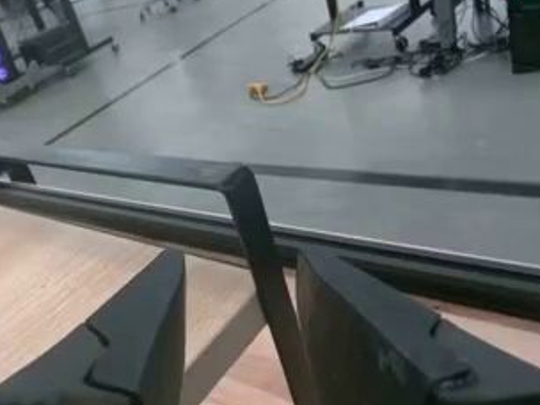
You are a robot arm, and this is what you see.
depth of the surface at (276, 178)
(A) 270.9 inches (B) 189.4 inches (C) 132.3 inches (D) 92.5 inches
D

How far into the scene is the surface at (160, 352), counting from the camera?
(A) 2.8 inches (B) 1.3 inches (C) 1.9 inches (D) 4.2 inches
A

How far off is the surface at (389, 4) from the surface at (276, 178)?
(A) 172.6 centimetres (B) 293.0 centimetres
A

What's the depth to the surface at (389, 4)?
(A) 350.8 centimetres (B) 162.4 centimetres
A

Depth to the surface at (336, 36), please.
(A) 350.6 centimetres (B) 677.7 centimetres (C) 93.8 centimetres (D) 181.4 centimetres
A

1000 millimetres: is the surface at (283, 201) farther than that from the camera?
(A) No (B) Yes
B

